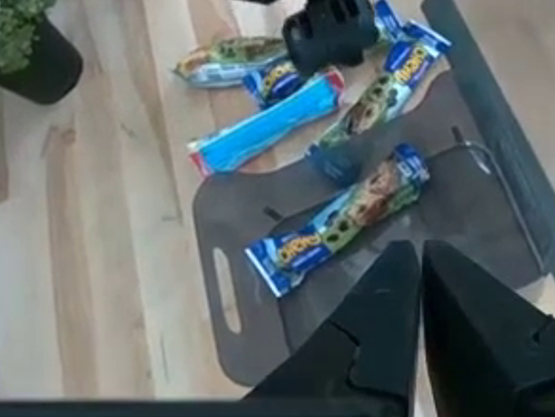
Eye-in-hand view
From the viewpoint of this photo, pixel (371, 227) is 0.426 metres away.
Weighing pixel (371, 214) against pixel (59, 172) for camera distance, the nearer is pixel (371, 214).
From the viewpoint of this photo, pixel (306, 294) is 0.430 metres away.
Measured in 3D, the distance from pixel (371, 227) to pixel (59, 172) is 0.303 metres.
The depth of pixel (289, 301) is 0.433 metres.
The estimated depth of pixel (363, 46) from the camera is 0.364 metres.
